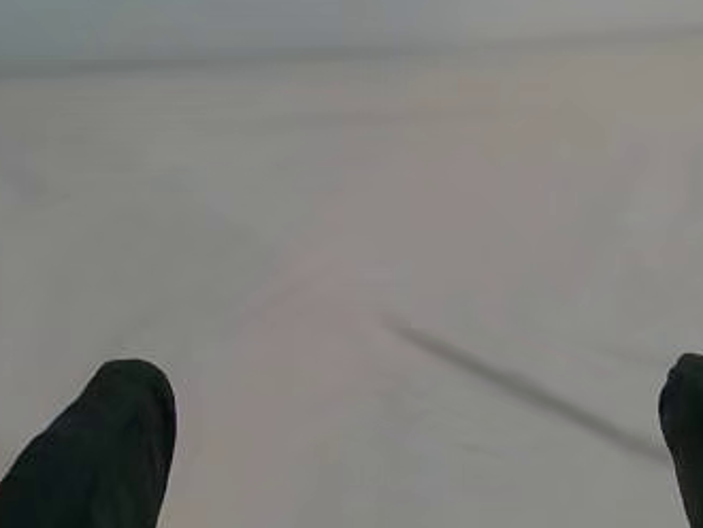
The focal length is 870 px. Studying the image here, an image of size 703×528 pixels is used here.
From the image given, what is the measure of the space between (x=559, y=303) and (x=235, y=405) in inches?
9.85

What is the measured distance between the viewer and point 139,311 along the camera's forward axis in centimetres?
62.0

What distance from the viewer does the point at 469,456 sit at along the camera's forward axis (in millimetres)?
518

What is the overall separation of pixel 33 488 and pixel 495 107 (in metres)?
0.862

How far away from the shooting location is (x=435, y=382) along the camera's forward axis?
567 mm

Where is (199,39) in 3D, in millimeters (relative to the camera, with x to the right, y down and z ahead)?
(-162, -237, 936)

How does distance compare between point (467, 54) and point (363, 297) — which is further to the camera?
point (467, 54)

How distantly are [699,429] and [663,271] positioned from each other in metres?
0.622

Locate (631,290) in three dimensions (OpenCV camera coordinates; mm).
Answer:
(210, 21, 662)

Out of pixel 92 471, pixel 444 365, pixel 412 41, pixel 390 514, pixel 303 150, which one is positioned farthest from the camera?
pixel 412 41

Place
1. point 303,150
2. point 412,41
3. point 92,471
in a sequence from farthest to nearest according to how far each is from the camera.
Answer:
point 412,41 → point 303,150 → point 92,471

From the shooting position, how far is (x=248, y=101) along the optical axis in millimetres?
880

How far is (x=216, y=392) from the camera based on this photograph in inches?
21.96

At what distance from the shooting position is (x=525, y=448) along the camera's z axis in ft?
1.726

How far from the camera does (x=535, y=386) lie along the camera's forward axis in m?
0.568

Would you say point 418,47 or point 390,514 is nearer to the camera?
point 390,514

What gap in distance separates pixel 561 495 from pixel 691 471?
1.383ft

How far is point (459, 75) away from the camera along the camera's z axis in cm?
95.7

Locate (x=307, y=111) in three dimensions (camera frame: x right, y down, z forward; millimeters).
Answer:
(-43, -148, 867)

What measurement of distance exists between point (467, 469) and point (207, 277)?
248 millimetres

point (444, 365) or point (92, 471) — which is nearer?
point (92, 471)

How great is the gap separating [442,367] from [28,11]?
1.910 ft

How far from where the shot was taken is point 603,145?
33.51 inches
